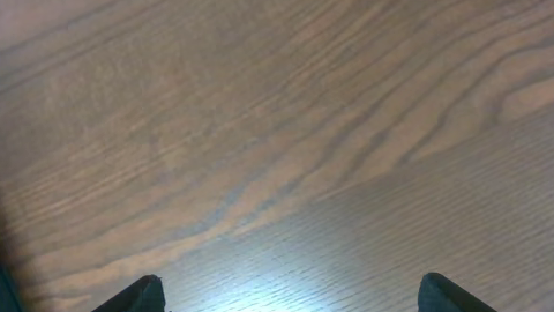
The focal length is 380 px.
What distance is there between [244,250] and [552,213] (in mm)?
230

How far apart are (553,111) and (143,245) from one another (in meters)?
0.332

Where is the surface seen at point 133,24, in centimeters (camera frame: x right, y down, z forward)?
(-11.8, -10.8, 31.3)

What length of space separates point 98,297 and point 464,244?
1.003 ft

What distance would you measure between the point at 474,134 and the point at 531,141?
3.9 cm

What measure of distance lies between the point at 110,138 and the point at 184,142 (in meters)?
0.066

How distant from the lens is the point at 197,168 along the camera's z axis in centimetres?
30.7

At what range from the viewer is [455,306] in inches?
2.88

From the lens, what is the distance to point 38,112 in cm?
33.2

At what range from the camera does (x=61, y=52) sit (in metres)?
0.326

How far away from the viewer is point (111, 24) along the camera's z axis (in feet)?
1.039

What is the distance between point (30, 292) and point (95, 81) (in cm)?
20.0

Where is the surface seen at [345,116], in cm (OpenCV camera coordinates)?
(5.2, -3.0, 28.4)

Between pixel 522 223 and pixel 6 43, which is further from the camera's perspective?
pixel 6 43

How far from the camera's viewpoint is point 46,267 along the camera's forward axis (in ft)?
1.099

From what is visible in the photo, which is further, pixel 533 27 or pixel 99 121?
pixel 99 121

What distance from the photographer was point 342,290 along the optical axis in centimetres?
28.9

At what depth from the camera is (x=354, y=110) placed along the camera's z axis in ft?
0.929

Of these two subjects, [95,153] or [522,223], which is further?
[95,153]

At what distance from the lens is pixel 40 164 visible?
0.333 metres

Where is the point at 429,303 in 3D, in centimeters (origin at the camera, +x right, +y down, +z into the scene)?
(3.6, 3.5, 8.7)
